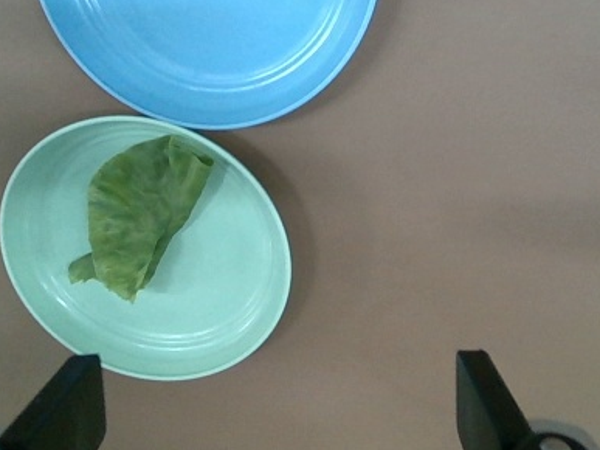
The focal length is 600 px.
Input: Someone sees this photo reflected in a mirror. Which half, right or left, should they look at to find the lettuce?
Output: right
Input: Is there more horizontal room between the lettuce and the left edge of the photo than between it and the right edge?
Output: no
